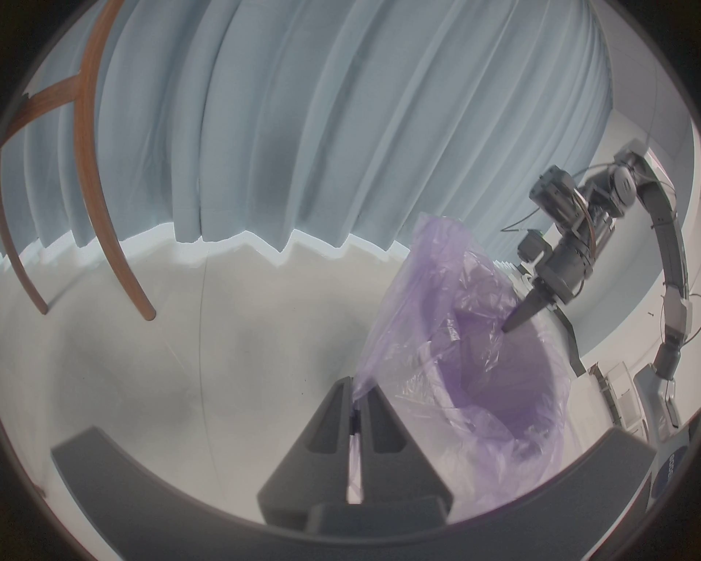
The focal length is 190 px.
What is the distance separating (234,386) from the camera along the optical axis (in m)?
0.25

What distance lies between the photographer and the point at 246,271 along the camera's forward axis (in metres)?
0.43

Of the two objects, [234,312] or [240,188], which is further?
[240,188]

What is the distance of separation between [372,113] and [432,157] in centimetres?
23.1

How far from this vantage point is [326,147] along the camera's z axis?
0.43 meters

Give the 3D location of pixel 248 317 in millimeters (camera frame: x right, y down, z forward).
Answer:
(-205, 74, 348)

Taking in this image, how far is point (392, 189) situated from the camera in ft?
1.87

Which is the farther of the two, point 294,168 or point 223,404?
point 294,168

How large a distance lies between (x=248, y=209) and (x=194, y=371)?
0.40 metres

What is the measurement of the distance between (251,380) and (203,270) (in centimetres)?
28.1

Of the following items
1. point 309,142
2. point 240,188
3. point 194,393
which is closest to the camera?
point 194,393

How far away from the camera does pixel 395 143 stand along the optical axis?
48.5cm

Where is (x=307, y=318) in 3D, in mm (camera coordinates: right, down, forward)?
(-95, 83, 405)

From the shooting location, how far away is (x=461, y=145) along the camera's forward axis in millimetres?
504

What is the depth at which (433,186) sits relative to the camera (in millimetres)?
616

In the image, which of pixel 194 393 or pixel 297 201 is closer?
pixel 194 393

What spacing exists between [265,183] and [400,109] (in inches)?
14.59

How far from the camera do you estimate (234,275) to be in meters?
0.41

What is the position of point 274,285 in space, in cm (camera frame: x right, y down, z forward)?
(-18.2, 1.3, 43.2)

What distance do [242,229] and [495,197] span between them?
1100mm

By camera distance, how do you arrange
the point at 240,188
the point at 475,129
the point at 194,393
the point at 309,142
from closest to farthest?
the point at 194,393
the point at 309,142
the point at 240,188
the point at 475,129

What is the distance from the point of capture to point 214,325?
304 millimetres

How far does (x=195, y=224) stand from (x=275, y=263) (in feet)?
0.74
